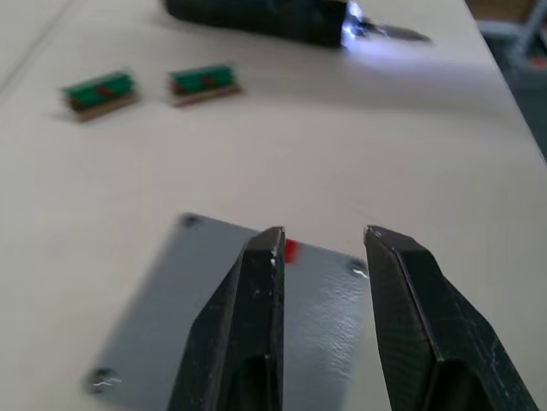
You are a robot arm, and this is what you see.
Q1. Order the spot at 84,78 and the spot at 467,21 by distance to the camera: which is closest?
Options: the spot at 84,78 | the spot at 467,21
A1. the spot at 84,78

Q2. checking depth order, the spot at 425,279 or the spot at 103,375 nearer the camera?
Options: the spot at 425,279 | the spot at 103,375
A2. the spot at 425,279

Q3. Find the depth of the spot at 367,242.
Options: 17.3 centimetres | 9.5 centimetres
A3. 9.5 centimetres

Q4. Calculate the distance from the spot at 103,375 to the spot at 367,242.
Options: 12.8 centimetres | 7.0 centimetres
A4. 12.8 centimetres

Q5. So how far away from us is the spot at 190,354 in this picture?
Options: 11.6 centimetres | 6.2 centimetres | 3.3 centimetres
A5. 6.2 centimetres

